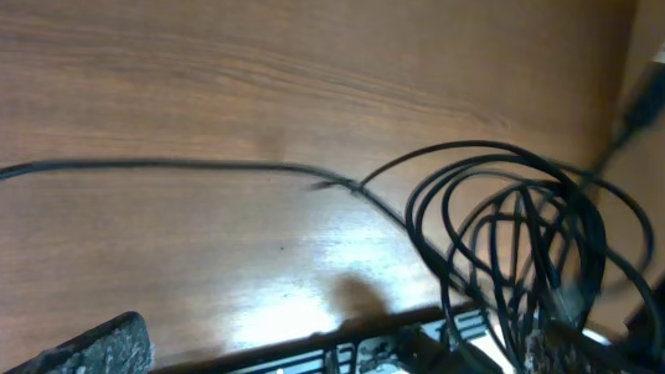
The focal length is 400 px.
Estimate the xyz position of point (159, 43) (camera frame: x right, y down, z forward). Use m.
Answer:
(-0.163, -0.135, 0.388)

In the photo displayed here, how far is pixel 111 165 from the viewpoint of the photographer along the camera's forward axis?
1.266 ft

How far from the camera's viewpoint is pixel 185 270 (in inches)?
17.24

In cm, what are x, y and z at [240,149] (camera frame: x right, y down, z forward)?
(-10.0, -4.1, 44.5)

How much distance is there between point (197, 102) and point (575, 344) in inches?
15.80

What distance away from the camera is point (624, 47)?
0.82 m

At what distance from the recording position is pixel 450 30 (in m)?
0.57

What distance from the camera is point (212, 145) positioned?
429 millimetres

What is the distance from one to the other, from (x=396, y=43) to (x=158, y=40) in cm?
28.6

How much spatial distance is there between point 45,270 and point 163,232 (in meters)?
0.10

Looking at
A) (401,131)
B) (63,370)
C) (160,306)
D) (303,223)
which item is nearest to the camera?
(63,370)

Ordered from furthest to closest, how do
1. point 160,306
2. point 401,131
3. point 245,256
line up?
point 401,131, point 245,256, point 160,306

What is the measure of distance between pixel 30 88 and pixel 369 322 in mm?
481

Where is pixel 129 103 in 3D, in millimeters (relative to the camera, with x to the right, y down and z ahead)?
(-189, -78, 385)

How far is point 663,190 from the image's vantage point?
30.16 inches

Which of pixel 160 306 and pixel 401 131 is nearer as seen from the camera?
pixel 160 306

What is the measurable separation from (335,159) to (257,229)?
130mm

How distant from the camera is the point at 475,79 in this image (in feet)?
2.00

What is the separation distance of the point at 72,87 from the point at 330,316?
39.4cm

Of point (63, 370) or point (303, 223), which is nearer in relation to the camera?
point (63, 370)

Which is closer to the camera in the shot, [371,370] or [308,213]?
[308,213]

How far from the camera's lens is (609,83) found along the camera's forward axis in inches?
31.94

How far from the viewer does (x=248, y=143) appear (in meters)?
0.45
